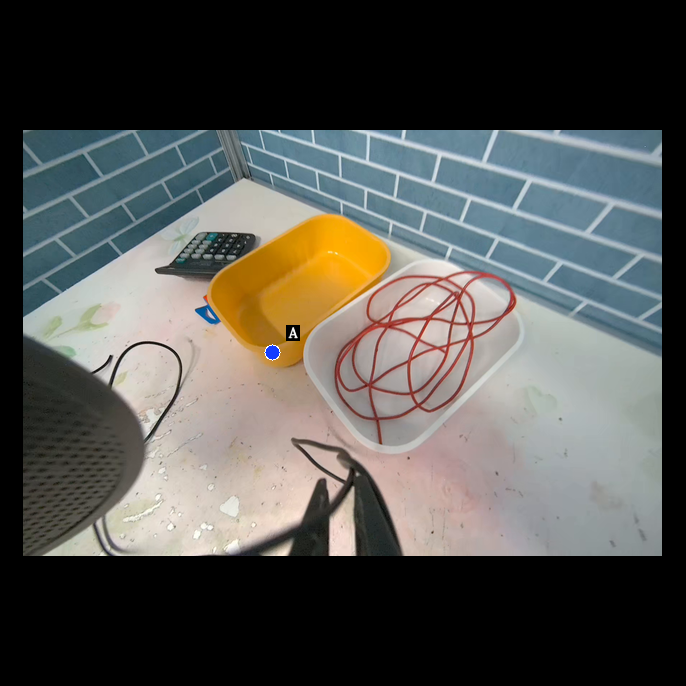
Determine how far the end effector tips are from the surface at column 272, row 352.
20.5 cm

